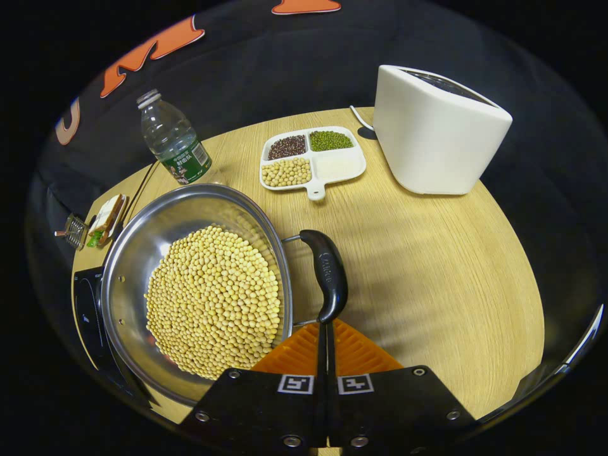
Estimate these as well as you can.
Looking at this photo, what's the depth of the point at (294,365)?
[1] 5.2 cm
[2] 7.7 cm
2
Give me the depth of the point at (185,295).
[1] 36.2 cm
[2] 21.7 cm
2
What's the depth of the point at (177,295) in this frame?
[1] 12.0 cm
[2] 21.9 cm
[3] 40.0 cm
2
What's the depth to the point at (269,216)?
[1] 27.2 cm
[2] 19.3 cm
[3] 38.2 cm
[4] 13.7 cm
1
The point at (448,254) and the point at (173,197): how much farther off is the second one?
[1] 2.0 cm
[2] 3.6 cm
2
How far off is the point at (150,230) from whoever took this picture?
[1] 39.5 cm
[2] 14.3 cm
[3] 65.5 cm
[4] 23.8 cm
4
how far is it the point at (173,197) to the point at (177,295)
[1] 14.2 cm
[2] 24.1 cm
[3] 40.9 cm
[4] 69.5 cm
1
